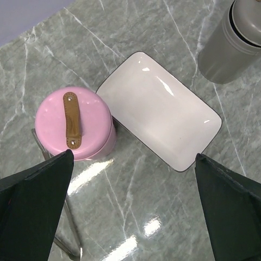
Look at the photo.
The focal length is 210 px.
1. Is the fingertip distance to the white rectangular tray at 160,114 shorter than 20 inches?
yes
